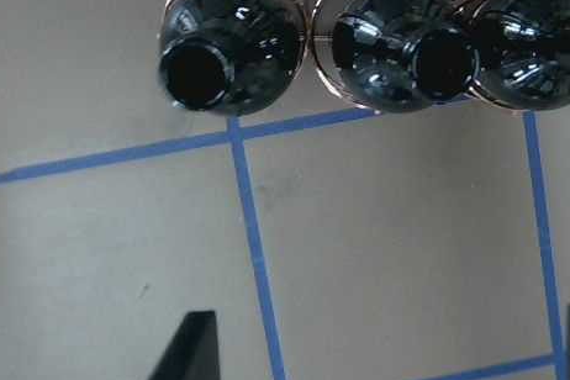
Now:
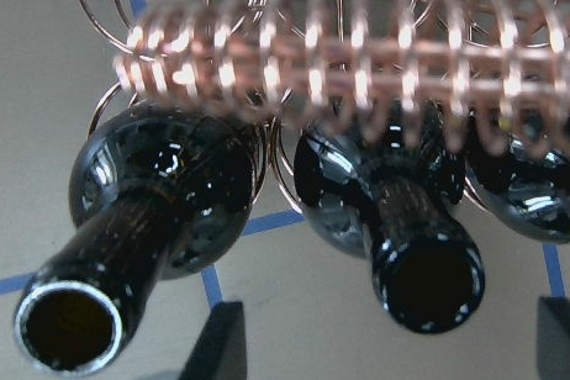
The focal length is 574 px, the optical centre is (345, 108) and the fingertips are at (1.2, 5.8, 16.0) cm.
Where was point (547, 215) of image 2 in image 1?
[532, 81]
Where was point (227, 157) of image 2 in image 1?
[283, 27]
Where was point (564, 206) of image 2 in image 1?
[545, 70]
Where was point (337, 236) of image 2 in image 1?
[368, 90]
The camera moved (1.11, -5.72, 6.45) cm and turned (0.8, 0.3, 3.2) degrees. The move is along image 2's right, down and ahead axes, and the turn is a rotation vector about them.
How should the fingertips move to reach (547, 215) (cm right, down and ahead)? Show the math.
In image 1: (532, 81)
Lens distortion: small
With the camera's turn undone = (532, 81) rotated by (-0.8, -0.3, -3.2) degrees = (527, 79)
Parallax in y = 79 - 215 = -136 px
Pixels from centre = 79 - 108 = -29 px
Depth = (focal length * move down - pixels from centre * move ahead) / parallax = (574 * (-5.72) - (-29) * 6.45) / (-136) = (-3283.28 - (-187.05)) / (-136) = -3096.23 / (-136) = 22.8 cm
Right of the camera = (x - centre x) * depth / focal length = (547 - 345) * 22.8 / 574 = 8.0 cm
Down from the camera = (y - centre y) * depth / focal length = (215 - 108) * 22.8 / 574 = 4.3 cm
From the fingertips = (right, down, depth) - fingertips = (8.0, 4.3, 22.8) - (1.2, 5.8, 16.0) = (6.8, -1.5, 6.8) cm
If I closed now, would that point be between the fingertips? no
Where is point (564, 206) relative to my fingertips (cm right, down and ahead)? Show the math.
In image 1: (545, 70)
Lens distortion: small
With the camera's turn undone = (545, 70) rotated by (-0.8, -0.3, -3.2) degrees = (539, 67)
Parallax in y = 67 - 206 = -139 px
Pixels from centre = 67 - 108 = -41 px
Depth = (focal length * move down - pixels from centre * move ahead) / parallax = (574 * (-5.72) - (-41) * 6.45) / (-139) = (-3283.28 - (-264.45)) / (-139) = -3018.83 / (-139) = 21.7 cm
Right of the camera = (x - centre x) * depth / focal length = (564 - 345) * 21.7 / 574 = 8.3 cm
Down from the camera = (y - centre y) * depth / focal length = (206 - 108) * 21.7 / 574 = 3.7 cm
From the fingertips = (right, down, depth) - fingertips = (8.3, 3.7, 21.7) - (1.2, 5.8, 16.0) = (7.1, -2.1, 5.7) cm
If I closed now, would that point be between the fingertips? no
